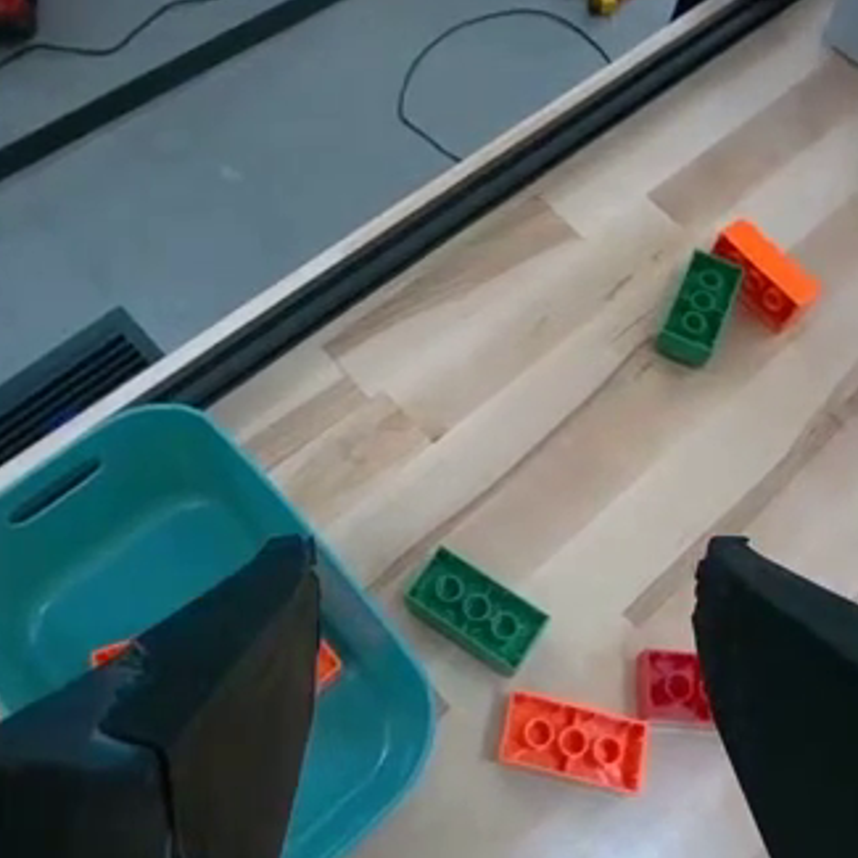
How far above or below the gripper's pointing line does the green block at (463,603) sit in the in-hand camera?
(A) up: 0.165m (B) down: 0.165m
Answer:
B
How far away from the viewer does the orange block at (780,286) sit?
(A) 0.776m (B) 0.484m
Answer:
B
fingertips to the green block at (463,603), forward component along the tool axis only?
(A) 0.074m (B) 0.261m (C) 0.139m
Answer:
B
Sideways distance, fingertips to the orange block at (780,286)?
(A) right: 0.186m (B) left: 0.186m
Answer:
A
how much left or right till im lined up with the red block at (669,669)
(A) right: 0.101m (B) left: 0.101m
Answer:
A
What's the image-vertical offset of the red block at (669,669) from the gripper's line in the wrist camera?
(A) down: 0.191m (B) up: 0.191m
Answer:
A
Is the fingertip distance to the teal bin at (141,518) shorter than 0.2m?
(A) No (B) Yes
Answer:
A
The red block at (669,669) — depth?
(A) 0.968m (B) 0.625m (C) 0.261m (D) 0.404m
Answer:
D
